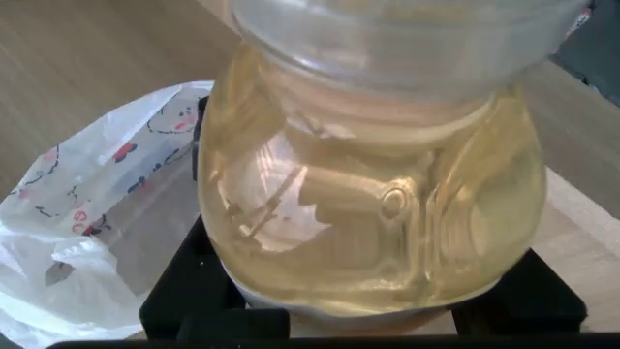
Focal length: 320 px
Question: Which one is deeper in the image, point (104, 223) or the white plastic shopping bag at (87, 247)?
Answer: point (104, 223)

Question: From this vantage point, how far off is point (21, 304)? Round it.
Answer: 0.24 m

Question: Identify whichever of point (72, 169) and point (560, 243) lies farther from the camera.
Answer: point (560, 243)

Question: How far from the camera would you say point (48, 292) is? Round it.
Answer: 0.25 m

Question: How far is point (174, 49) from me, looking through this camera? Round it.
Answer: 0.52 m

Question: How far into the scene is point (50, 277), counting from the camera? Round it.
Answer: 0.25 m

